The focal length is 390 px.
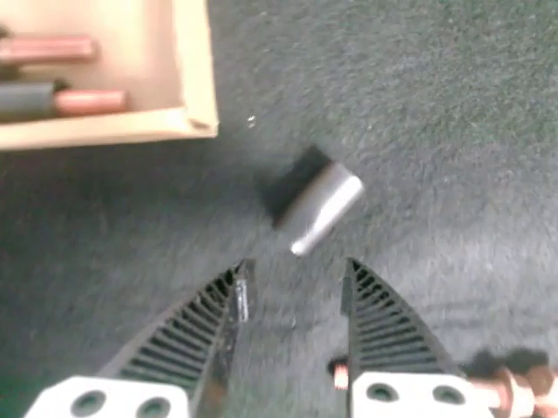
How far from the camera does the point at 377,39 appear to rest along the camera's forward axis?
15.1cm

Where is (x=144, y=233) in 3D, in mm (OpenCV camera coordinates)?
(-55, 13, 168)

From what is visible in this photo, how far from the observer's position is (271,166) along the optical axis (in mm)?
162

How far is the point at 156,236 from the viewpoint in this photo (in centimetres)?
16.8

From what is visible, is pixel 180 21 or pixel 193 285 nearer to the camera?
pixel 180 21

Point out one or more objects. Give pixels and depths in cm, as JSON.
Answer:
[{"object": "cardboard box", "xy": [196, 78], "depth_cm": 13.9}]

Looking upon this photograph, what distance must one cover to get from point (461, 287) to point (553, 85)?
0.086 metres

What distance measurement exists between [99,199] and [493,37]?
0.551 feet

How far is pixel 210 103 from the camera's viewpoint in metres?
0.151

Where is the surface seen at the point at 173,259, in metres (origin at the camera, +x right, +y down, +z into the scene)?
(-0.043, 0.024, 0.169)

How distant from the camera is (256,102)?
15.8 cm

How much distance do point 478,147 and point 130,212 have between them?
0.470 feet

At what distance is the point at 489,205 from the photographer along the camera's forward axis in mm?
159

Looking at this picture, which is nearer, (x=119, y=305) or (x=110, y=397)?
(x=110, y=397)

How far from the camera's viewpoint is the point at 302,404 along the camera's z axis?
176 mm

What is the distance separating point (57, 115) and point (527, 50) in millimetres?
180

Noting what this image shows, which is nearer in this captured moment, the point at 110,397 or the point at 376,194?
the point at 110,397

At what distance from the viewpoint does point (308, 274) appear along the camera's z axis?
0.168 metres
